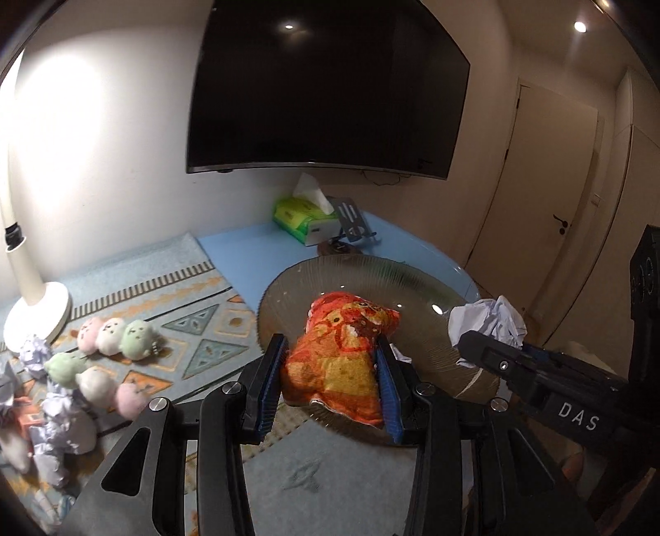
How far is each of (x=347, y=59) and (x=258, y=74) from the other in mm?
195

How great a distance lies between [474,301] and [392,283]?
17.0cm

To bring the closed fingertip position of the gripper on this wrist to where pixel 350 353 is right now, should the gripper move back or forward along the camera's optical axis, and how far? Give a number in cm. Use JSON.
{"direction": "back", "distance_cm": 2.8}

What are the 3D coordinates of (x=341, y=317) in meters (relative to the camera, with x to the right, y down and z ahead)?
(0.007, 0.020, 0.121)

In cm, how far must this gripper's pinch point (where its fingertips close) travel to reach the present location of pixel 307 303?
17.3

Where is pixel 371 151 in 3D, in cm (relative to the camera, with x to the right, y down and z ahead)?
(10.0, -28.5, 53.0)

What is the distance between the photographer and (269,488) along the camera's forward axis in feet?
0.495

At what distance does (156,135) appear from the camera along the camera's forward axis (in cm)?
30.0

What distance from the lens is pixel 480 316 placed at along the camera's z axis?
153 millimetres

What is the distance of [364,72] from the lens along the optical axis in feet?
1.281

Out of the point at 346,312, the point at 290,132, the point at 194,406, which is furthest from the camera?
the point at 290,132

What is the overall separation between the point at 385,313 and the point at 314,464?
159 millimetres

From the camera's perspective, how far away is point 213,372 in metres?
0.237

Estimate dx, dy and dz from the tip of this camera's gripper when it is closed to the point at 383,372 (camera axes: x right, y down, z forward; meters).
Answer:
(0.022, 0.003, -0.039)

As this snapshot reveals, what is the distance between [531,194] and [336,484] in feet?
7.890

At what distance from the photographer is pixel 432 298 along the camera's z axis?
336 mm

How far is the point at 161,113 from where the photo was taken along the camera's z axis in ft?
0.928

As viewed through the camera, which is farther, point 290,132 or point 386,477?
point 290,132

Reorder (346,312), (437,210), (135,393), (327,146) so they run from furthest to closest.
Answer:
(437,210) > (327,146) > (135,393) > (346,312)

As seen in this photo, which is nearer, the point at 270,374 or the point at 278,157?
the point at 270,374

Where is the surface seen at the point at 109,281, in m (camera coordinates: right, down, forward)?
(-0.353, 0.011, 0.298)

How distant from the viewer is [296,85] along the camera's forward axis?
1.063 ft

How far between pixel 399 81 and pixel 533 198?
76.80 inches

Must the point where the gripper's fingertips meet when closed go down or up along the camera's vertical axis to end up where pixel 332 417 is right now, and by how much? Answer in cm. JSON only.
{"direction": "down", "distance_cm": 6.2}

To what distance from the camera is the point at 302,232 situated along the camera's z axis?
0.500 metres

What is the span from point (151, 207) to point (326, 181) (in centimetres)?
42.0

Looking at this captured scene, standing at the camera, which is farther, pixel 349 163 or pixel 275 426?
pixel 349 163
